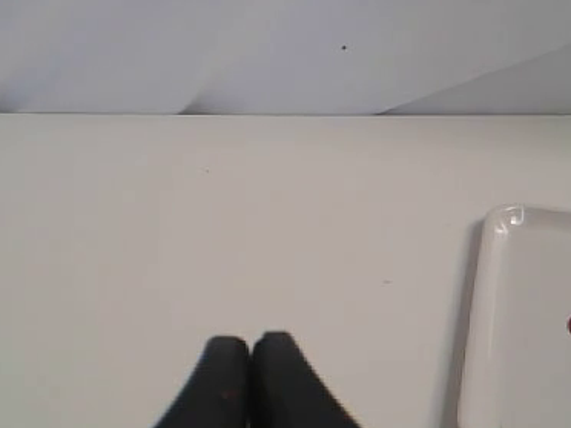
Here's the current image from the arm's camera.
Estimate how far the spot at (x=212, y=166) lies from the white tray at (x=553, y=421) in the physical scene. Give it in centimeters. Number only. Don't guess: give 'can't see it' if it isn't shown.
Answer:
34.7
